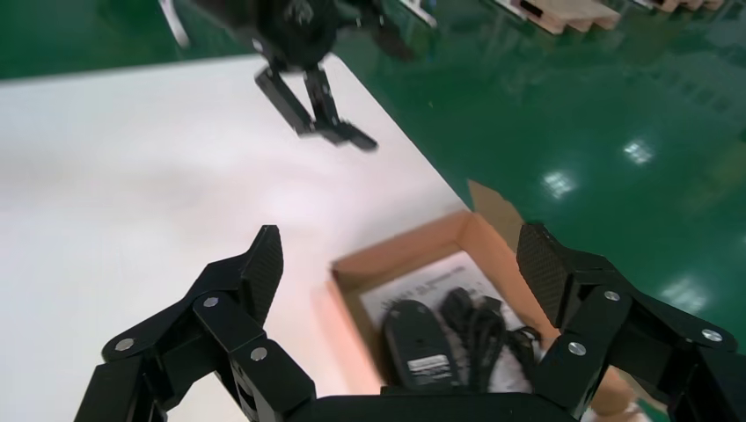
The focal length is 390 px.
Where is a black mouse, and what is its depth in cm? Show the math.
Position in the image: (417, 341)
Edges: (390, 356), (445, 337)
Apparent span = sqrt((445 - 390)^2 + (356 - 337)^2) = 58 px
Physical span: about 5.4 cm
Distance from the camera = focal length * physical span / apparent span = 390 * 5.4 / 58 = 36.3 cm
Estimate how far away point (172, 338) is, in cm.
9.7
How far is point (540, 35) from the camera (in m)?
2.985
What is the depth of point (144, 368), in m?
0.086
